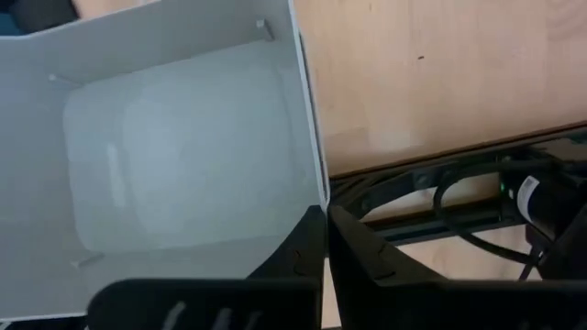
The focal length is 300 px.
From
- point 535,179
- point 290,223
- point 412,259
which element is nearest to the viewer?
point 412,259

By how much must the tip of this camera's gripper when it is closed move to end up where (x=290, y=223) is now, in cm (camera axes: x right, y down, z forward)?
(-1.4, 1.9, 8.7)

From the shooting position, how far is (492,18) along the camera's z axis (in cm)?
22.2

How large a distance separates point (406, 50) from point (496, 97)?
0.273ft

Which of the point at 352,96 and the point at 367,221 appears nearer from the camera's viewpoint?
the point at 352,96

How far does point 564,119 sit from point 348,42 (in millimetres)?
186

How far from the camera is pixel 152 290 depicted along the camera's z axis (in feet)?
0.115

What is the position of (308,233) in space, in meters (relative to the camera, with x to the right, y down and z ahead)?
(0.003, 0.018, 0.081)

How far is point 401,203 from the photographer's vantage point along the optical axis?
0.269 meters

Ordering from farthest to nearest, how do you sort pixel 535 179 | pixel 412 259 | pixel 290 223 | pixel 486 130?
pixel 486 130, pixel 535 179, pixel 290 223, pixel 412 259

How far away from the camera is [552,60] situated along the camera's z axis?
22.7 centimetres

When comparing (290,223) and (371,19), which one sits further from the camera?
(371,19)

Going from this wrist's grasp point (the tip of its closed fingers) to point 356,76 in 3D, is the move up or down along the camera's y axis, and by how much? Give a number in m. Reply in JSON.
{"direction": "up", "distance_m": 0.093}

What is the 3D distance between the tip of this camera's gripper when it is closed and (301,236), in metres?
0.032

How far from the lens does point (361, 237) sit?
0.255 feet

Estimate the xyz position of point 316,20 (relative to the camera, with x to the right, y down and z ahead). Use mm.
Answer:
(16, -116, 236)

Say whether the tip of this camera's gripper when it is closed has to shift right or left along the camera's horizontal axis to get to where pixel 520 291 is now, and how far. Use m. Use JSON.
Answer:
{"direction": "right", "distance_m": 0.016}

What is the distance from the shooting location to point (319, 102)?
25.8 cm

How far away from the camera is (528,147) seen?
0.235 meters

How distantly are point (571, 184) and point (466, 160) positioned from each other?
0.219ft

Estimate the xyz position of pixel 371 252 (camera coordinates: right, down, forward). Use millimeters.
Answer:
(18, 20, 69)

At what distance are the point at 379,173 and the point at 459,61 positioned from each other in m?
0.109

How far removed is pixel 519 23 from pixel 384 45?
99 mm

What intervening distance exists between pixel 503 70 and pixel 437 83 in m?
0.049

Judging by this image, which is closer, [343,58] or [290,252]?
[290,252]

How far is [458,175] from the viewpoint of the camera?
0.244 metres

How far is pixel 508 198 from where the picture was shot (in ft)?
0.811
